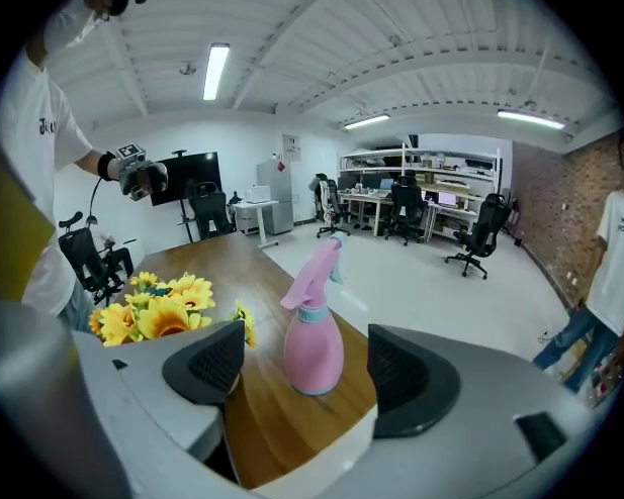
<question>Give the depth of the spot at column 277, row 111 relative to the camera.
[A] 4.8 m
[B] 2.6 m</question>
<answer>B</answer>
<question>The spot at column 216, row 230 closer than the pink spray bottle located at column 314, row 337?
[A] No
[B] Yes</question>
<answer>A</answer>
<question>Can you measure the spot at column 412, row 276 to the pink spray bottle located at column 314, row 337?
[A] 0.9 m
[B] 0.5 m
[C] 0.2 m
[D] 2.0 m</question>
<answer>D</answer>
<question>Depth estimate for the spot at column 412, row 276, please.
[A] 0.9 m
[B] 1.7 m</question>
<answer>B</answer>
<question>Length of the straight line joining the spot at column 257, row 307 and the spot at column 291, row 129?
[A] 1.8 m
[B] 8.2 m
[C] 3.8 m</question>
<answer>C</answer>
